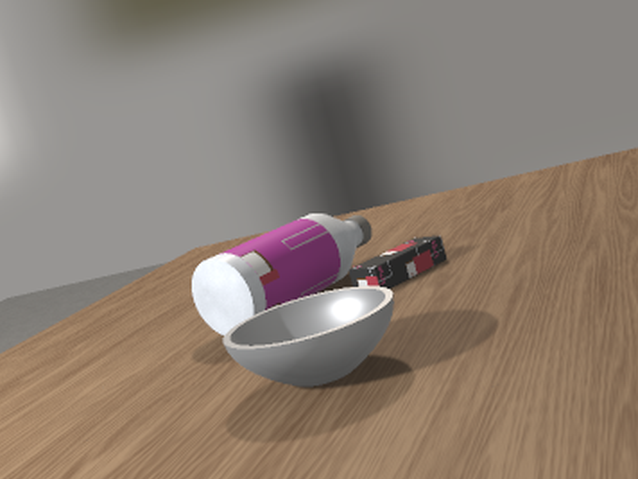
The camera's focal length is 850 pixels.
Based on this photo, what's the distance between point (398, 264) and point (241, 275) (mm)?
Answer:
about 136 millimeters
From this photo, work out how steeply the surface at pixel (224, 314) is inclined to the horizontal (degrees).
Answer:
about 90 deg
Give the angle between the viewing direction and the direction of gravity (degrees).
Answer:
about 81 deg
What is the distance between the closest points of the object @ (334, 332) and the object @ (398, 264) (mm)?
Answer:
about 123 millimeters
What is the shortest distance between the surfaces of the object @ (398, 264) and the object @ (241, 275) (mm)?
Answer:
about 28 millimeters
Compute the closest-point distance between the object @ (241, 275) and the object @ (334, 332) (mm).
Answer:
about 90 millimeters
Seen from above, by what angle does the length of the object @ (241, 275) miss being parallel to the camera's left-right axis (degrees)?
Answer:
about 52 deg
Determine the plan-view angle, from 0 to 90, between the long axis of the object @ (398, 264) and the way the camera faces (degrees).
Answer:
about 49 deg
